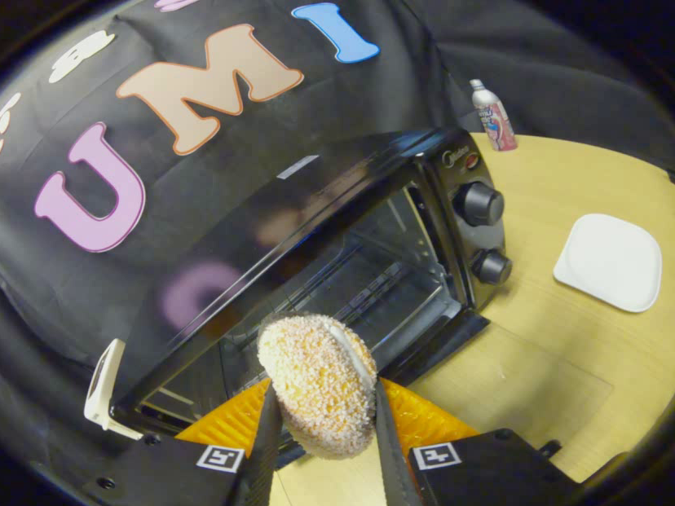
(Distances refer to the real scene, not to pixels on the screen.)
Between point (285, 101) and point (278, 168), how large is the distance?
0.613ft

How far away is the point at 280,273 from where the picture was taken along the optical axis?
12.2 cm

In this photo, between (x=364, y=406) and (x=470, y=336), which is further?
(x=470, y=336)

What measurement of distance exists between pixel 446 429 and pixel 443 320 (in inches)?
6.63

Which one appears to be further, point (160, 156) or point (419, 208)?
point (160, 156)

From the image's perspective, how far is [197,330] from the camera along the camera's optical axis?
0.372ft

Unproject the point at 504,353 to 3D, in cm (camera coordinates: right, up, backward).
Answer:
(16.7, -10.8, -20.9)

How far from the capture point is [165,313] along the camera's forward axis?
165mm

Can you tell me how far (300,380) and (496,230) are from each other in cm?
19.9

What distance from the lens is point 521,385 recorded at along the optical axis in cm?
17.1

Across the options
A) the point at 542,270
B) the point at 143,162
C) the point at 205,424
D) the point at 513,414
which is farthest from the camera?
the point at 143,162

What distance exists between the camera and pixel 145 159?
1.395 feet

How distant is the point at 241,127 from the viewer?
1.615 feet

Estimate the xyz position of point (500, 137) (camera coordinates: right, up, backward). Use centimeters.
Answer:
(34.1, 29.0, -43.6)

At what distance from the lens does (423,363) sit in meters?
0.215

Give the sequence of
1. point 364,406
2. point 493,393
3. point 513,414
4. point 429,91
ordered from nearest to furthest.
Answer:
1. point 364,406
2. point 513,414
3. point 493,393
4. point 429,91

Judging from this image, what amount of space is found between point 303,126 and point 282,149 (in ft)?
0.264

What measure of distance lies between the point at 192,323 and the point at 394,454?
0.118m

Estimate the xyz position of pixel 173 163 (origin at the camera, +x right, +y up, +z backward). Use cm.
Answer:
(-34.3, 22.9, -46.1)

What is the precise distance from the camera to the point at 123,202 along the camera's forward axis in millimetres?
439

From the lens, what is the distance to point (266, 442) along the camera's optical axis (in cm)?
6.8

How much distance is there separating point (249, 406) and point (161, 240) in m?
0.564
